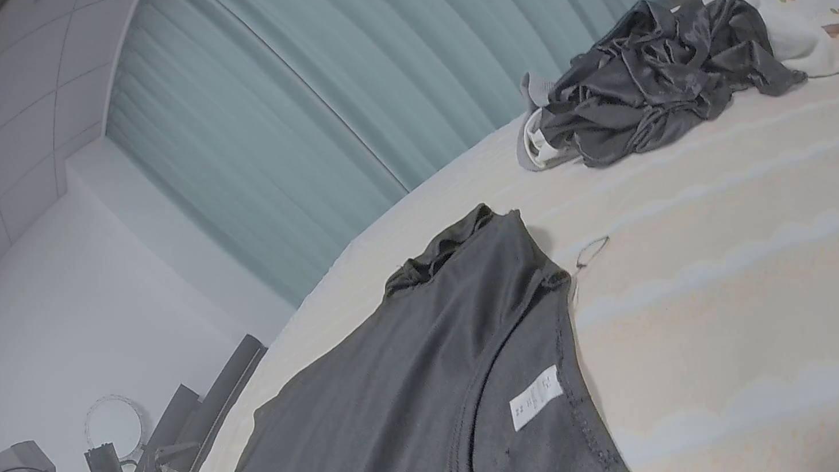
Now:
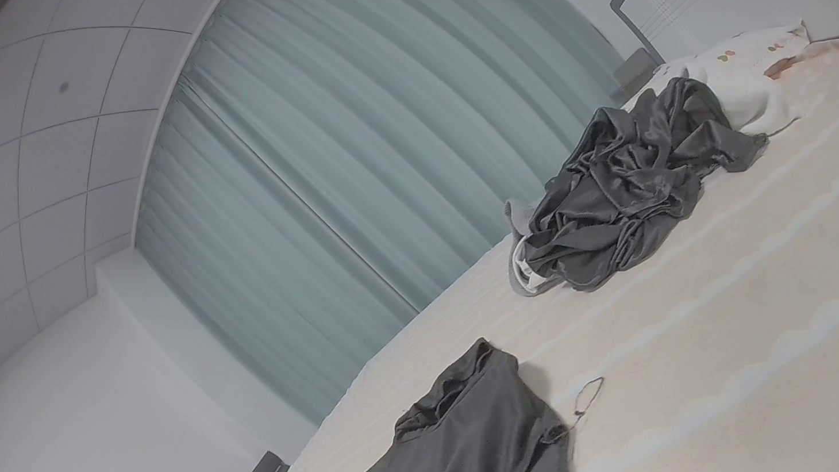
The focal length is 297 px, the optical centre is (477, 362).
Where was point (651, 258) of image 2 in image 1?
[669, 146]
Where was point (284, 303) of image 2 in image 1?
[266, 180]
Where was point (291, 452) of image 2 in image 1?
[270, 334]
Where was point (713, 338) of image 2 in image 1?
[721, 216]
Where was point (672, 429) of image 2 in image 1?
[672, 281]
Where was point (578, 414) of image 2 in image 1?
[580, 266]
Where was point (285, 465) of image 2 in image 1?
[264, 348]
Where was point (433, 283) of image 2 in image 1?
[428, 164]
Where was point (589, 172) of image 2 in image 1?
[620, 55]
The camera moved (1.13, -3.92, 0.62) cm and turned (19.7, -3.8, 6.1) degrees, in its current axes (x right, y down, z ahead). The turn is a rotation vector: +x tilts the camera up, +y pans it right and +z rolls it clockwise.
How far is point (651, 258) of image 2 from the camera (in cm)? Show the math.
Match in image 1: (669, 146)
Lens distortion: too large to triangulate
Estimated depth ≈ 24.9 cm
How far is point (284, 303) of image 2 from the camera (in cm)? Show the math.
Match in image 1: (266, 180)
Lens distortion: too large to triangulate
Estimated depth ≈ 186.0 cm
